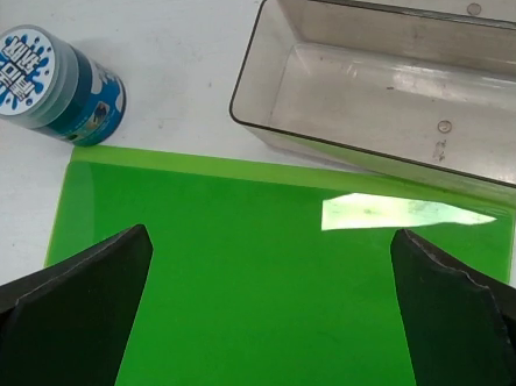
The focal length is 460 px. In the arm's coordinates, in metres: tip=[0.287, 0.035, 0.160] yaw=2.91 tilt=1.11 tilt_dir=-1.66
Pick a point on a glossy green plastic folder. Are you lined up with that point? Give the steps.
Glossy green plastic folder: at (267, 354)
Spot straight below the gripper: (340, 260)
Gap right in the image ~ -0.047 m
Gap up in the image ~ -0.057 m
Image right, in the arm's axes = (cos(yaw), sin(yaw)) = (cos(2.91), sin(2.91)) = (-0.973, 0.230)
Image up, in the arm's axes = (-sin(yaw), cos(yaw)) = (-0.230, -0.973)
Move = gap right * image right + gap up * image up = -0.047 * (-0.973, 0.230) + (-0.057) * (-0.230, -0.973) = (0.059, 0.045) m
New position = tip + move = (0.287, 0.035) + (0.059, 0.045) = (0.346, 0.080) m
Distance to move = sqrt(0.059**2 + 0.045**2) = 0.074 m
Lined up (within 0.02 m)? 0.074 >= 0.02, so no
